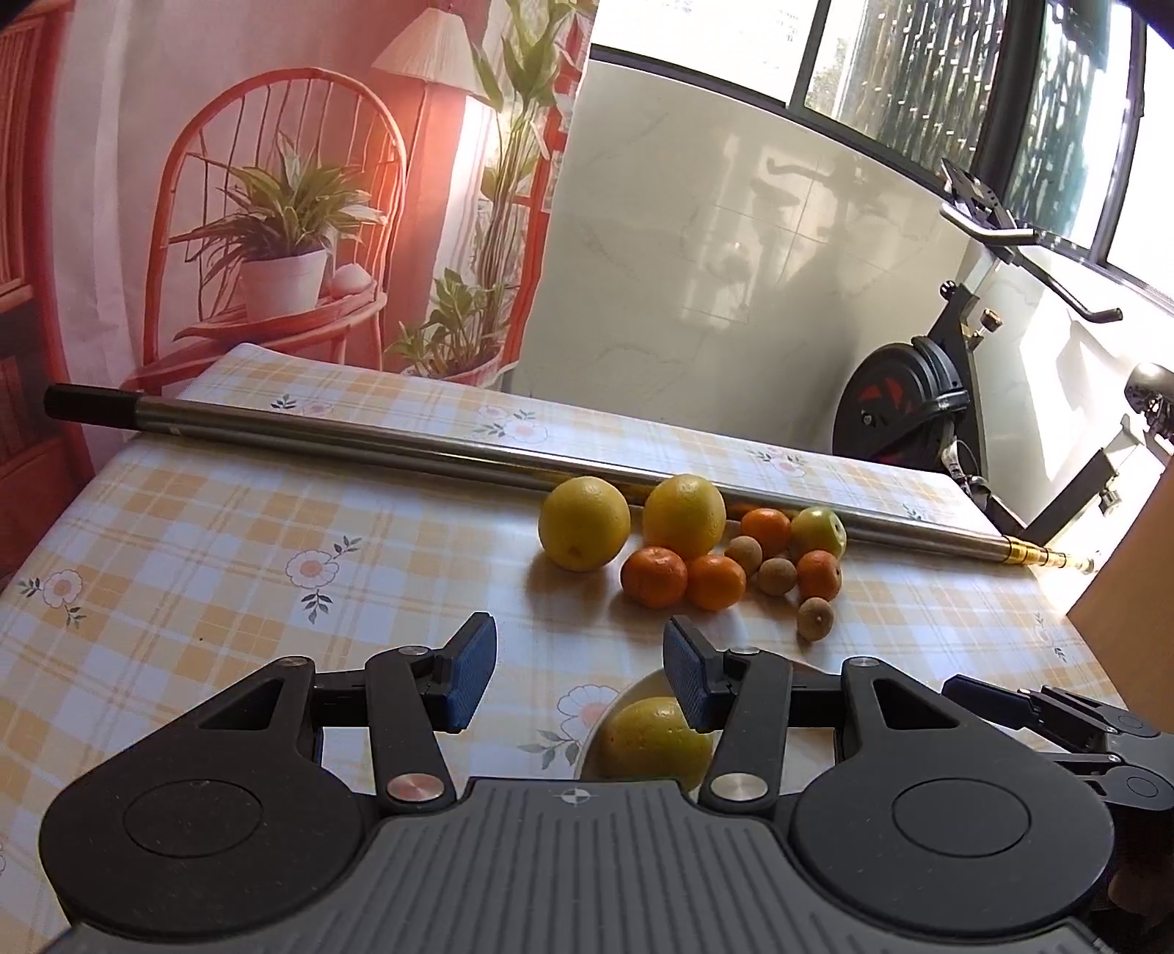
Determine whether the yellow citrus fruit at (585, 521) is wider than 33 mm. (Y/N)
Y
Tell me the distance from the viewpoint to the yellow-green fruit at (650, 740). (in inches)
Roughly 7.7 in.
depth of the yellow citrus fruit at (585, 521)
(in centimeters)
About 31.3 cm from the camera.
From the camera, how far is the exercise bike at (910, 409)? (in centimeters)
Close to 114.9 cm.
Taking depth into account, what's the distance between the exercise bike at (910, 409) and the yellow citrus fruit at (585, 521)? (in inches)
46.8 in or so.
